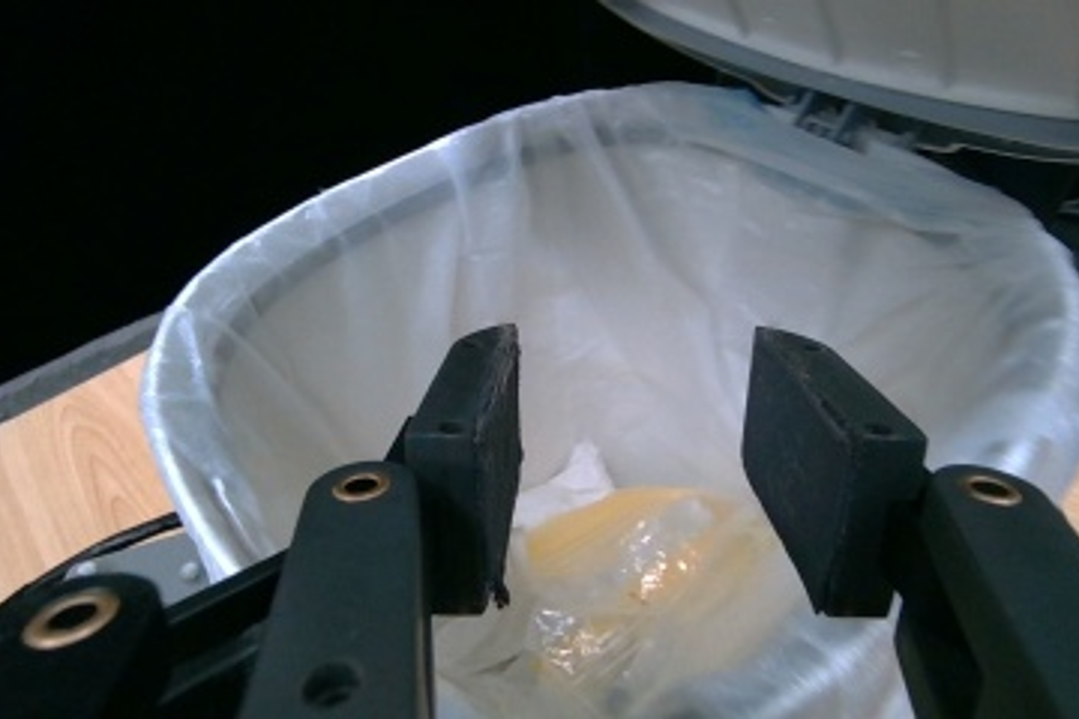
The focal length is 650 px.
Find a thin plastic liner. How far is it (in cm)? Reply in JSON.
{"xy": [630, 220], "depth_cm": 25.8}
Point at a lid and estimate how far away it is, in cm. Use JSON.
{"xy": [1032, 79], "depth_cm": 14.5}
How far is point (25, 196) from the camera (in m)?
0.76
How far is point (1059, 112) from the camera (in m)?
0.15
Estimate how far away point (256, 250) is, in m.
0.18
